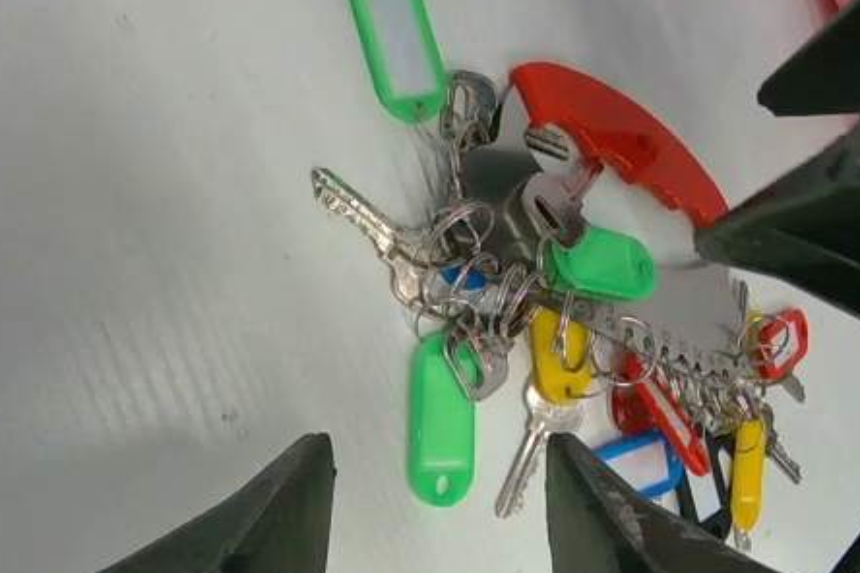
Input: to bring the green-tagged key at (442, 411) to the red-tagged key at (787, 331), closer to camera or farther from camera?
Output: farther
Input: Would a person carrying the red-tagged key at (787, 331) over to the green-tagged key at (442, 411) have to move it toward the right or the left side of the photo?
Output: left
